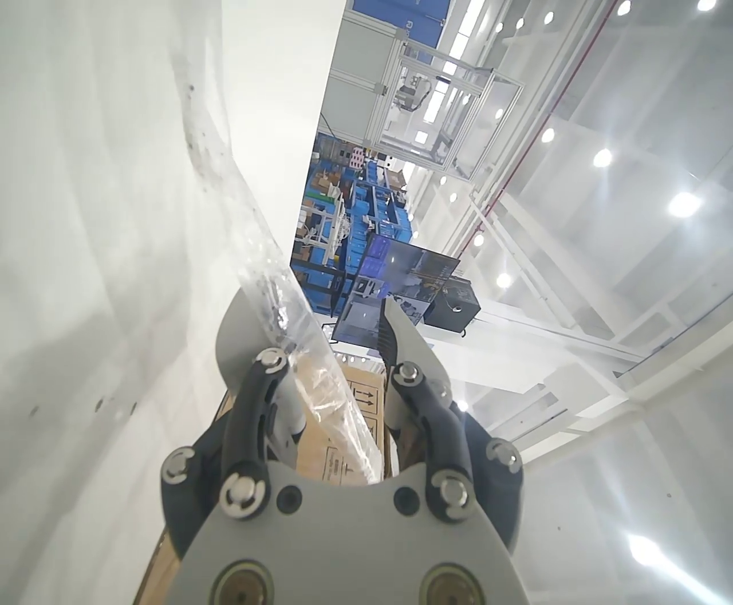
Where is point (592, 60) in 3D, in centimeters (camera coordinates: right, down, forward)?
(384.3, -391.6, 385.0)

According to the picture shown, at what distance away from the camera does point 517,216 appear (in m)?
5.070

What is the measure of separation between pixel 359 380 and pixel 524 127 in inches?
242.70

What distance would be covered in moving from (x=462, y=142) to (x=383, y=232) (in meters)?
1.753

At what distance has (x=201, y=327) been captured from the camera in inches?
6.60

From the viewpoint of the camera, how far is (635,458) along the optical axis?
360.1 centimetres

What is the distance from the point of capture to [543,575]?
374.5 cm

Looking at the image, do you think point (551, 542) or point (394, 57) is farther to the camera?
point (551, 542)

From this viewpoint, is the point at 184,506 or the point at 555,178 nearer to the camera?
the point at 184,506

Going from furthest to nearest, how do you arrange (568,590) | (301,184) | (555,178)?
1. (555,178)
2. (568,590)
3. (301,184)

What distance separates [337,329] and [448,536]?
2959mm

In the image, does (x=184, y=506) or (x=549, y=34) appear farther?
(x=549, y=34)

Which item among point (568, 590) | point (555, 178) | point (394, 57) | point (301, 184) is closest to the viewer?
point (301, 184)

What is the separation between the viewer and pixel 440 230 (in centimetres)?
616.1

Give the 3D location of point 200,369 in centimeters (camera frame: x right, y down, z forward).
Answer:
(-10.0, 4.2, 18.1)

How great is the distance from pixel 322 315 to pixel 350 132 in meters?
2.118

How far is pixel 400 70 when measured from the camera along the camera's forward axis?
242.0 cm

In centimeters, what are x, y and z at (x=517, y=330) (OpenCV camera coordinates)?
(267.2, 36.4, 430.3)

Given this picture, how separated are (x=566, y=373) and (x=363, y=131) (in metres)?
4.433

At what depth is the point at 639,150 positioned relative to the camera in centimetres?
348.4

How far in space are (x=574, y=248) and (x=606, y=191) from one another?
94.6 cm

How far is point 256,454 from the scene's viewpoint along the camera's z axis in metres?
0.068

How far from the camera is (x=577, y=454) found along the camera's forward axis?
4.314 m
